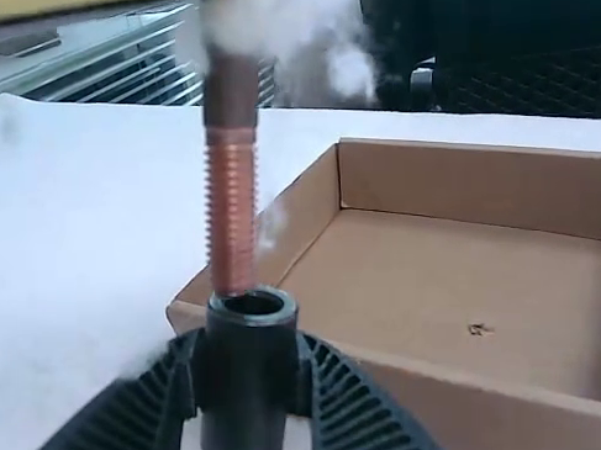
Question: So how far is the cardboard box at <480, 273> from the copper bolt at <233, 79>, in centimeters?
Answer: roughly 19.2 centimeters

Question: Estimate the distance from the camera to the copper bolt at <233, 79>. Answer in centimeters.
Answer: Close to 9.1 centimeters.

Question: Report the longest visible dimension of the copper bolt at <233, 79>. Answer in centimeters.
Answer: 4.4 centimeters.

